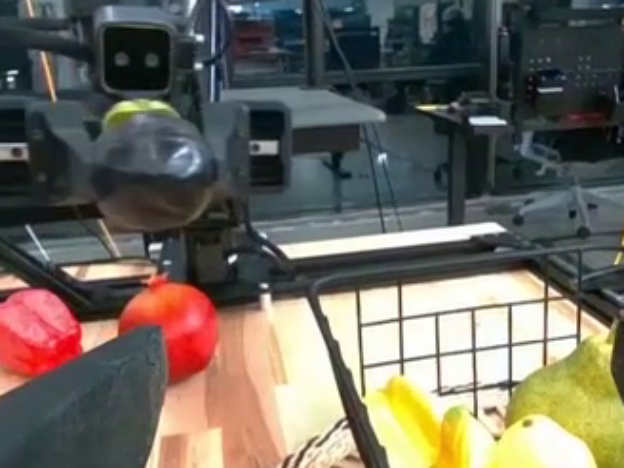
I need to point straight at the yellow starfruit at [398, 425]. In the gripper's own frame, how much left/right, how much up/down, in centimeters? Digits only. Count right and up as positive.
(2.1, -16.0)

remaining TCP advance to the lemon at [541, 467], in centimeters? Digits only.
14.2

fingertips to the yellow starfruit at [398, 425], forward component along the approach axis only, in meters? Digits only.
0.188

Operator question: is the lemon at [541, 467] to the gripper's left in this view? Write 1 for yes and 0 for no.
0

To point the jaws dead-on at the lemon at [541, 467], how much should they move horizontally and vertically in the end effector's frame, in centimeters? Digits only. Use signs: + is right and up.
(8.5, -14.9)

